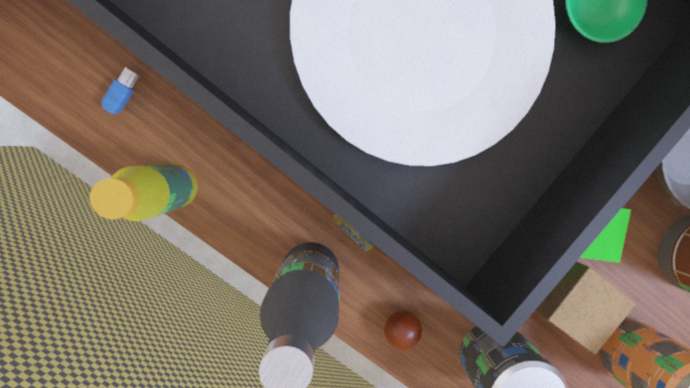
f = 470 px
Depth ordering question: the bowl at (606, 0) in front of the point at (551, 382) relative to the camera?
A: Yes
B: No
B
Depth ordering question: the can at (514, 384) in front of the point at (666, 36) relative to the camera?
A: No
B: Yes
B
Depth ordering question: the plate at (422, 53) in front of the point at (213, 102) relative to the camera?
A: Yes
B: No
B
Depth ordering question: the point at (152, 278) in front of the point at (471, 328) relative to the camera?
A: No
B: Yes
A
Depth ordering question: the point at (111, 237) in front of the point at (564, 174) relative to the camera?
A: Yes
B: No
B
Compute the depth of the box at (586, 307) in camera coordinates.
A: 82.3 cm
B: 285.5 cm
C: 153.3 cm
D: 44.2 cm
D
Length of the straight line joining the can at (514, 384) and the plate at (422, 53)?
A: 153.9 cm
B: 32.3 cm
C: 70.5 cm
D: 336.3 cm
B
